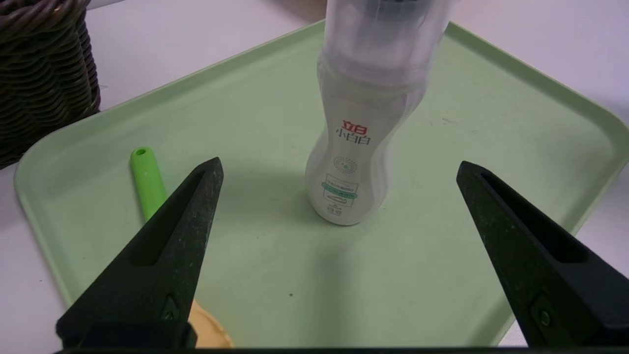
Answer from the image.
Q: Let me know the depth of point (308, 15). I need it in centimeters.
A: 33.4 centimeters.
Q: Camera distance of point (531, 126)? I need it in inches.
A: 10.2 inches.
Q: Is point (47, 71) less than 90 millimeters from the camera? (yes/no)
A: No.
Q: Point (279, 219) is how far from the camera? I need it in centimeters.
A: 19.7 centimeters.
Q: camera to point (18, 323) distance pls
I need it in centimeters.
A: 15.7 centimeters.
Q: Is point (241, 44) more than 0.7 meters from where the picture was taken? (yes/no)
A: No.
